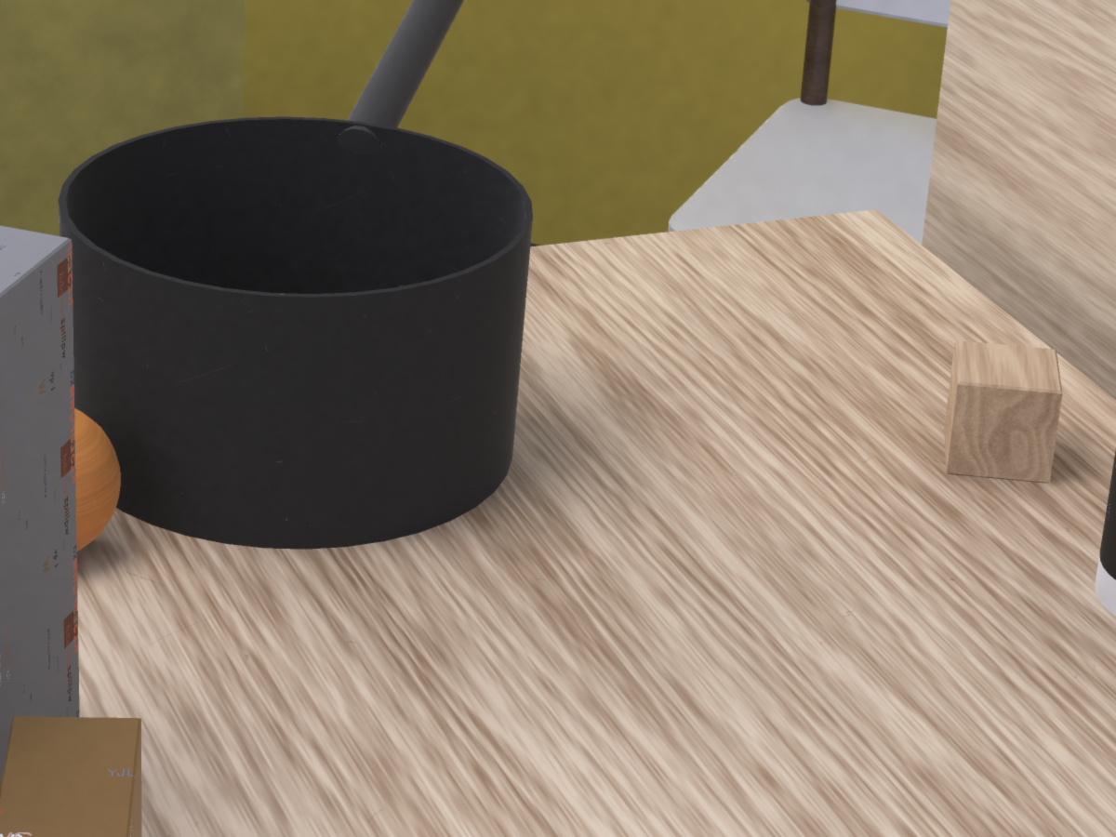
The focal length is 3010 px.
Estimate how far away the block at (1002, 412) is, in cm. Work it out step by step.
Physical span ≈ 6.2 cm
Opposite edges: (997, 478), (1009, 345)
Span in the image = √((1009 - 997)² + (478 - 345)²) = 134 px
Distance from the camera = focal length × physical span / span in the image = 3010 × 6.2 / 134 = 139.3 cm
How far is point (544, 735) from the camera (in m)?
1.12
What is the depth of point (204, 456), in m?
1.22
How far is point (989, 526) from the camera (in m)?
1.29
